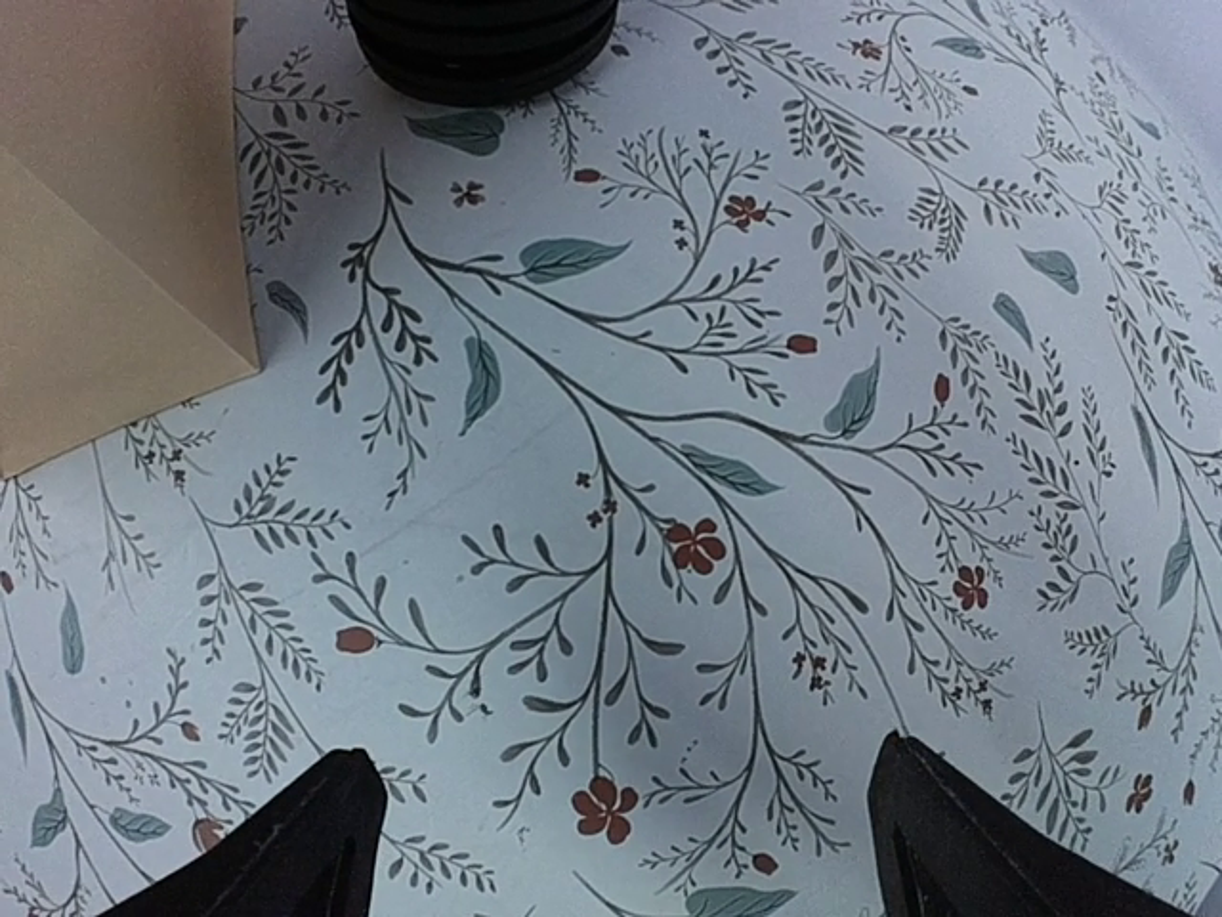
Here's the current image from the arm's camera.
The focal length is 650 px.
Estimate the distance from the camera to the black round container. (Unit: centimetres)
About 15.4 centimetres.

